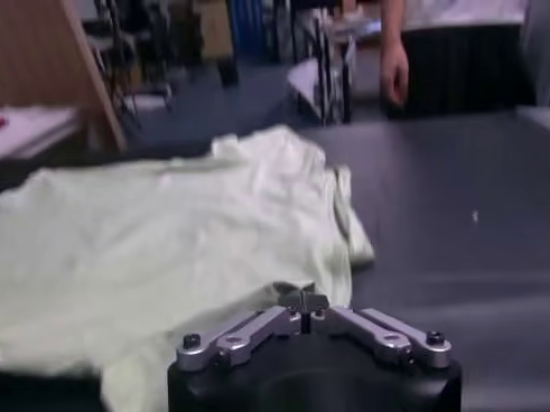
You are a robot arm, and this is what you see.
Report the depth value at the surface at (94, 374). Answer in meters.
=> Roughly 0.298 m.
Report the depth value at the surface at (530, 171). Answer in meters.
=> Roughly 0.522 m.
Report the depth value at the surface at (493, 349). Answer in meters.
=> Roughly 0.273 m.
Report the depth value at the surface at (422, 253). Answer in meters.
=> Roughly 0.391 m.
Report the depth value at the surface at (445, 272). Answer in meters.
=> Roughly 0.358 m.
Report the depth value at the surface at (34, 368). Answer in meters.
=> Roughly 0.299 m.
